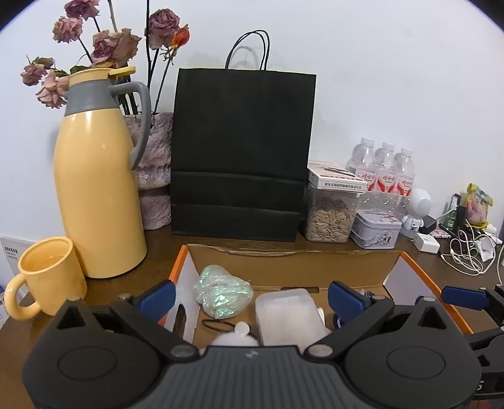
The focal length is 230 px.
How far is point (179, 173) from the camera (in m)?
0.418
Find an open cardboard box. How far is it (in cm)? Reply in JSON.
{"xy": [283, 264], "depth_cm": 31.3}
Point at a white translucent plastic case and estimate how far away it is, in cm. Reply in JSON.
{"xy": [288, 314], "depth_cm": 22.5}
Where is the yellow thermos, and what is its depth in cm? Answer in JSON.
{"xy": [94, 188], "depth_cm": 26.1}
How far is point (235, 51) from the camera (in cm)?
40.8
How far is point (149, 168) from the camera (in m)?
0.402
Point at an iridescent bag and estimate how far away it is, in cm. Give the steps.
Position in the image: (223, 291)
Opposite edges: (197, 280), (245, 309)
Apparent size = √((245 − 197)² + (309 − 280)²) = 56 px
Actual size ≈ 6.5 cm
Depth = focal length × actual size ÷ apparent size = 230 × 6.5 ÷ 56 = 26.7 cm
